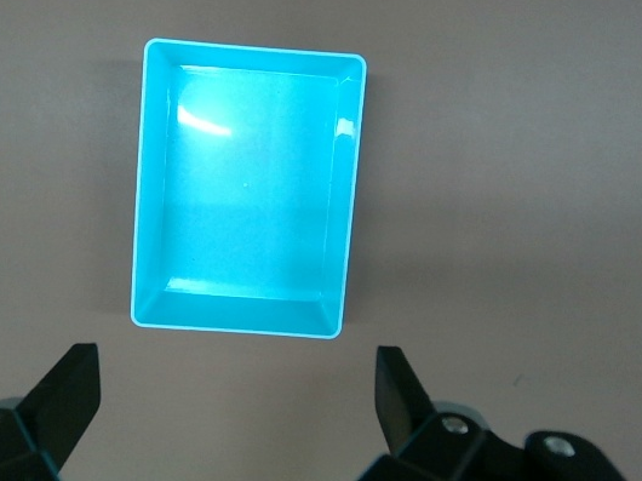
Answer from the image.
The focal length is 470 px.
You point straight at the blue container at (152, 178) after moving thirteen centimetres to the left and five centimetres up.
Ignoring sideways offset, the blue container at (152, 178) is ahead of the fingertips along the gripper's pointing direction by forty centimetres.
